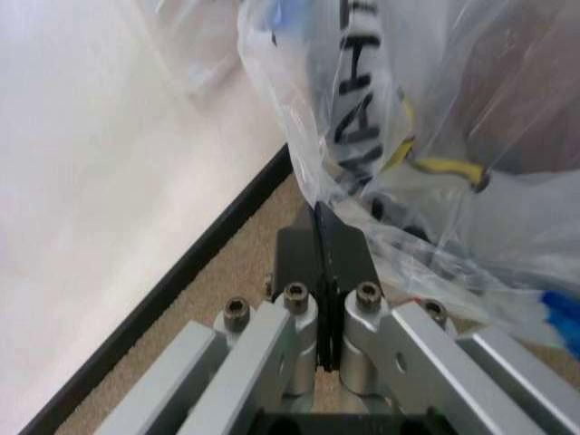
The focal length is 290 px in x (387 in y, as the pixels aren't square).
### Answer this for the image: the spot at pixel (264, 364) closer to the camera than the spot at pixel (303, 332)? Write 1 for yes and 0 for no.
1

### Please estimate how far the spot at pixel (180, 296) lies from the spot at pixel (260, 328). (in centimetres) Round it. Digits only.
49

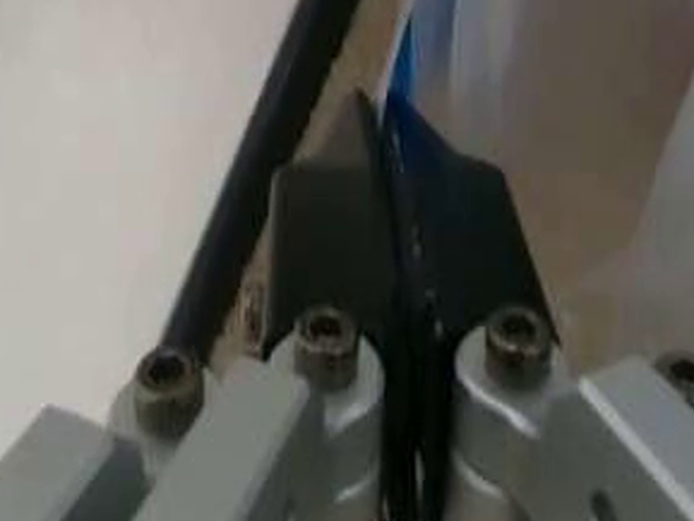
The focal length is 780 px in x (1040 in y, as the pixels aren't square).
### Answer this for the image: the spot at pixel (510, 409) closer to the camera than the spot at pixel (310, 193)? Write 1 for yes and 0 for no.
1

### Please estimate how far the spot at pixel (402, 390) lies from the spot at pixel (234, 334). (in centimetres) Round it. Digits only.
42

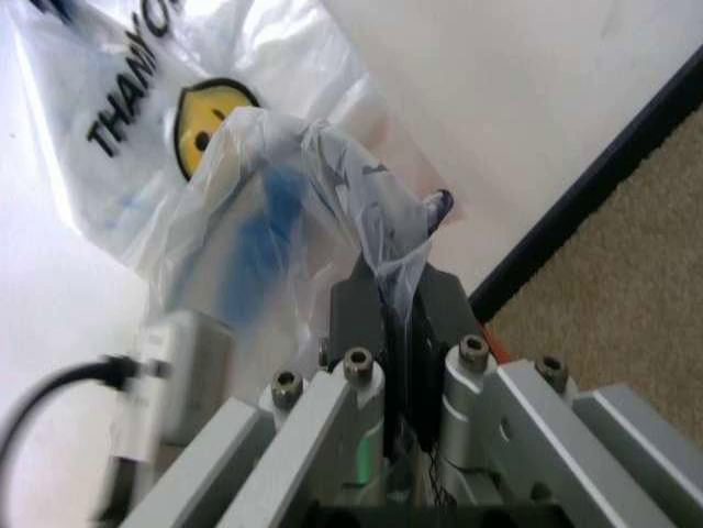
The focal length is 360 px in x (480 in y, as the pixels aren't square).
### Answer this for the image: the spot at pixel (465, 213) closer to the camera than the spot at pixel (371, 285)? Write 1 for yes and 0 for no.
0

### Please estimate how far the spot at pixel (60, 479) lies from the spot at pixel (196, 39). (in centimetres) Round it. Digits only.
57

